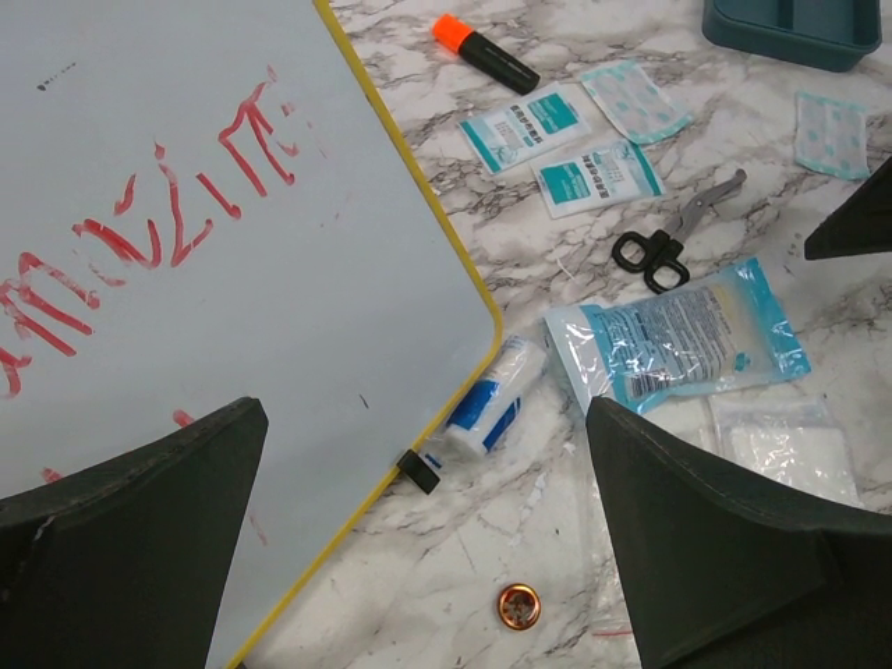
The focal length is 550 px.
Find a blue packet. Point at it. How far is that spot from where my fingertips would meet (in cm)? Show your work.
Where the fingertips would meet: pixel (425, 410), depth ≈ 14.9 cm
Blue packet: pixel (714, 335), depth ≈ 38.2 cm
Ahead = object depth - fingertip depth = 38.2 - 14.9 = 23.3 cm
Right of the fingertips ≈ 19.2 cm
Down from the fingertips ≈ -2.3 cm
Straight-line distance = √(ahead² + right² + down²) = √(23.3² + 19.2² + (-2.3)²) = 30.3 cm
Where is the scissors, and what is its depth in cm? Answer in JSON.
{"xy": [664, 244], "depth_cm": 42.3}
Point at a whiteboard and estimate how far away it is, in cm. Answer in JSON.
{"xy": [225, 233], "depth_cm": 23.0}
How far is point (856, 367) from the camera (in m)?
0.40
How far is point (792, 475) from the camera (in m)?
0.35
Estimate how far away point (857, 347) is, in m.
0.41
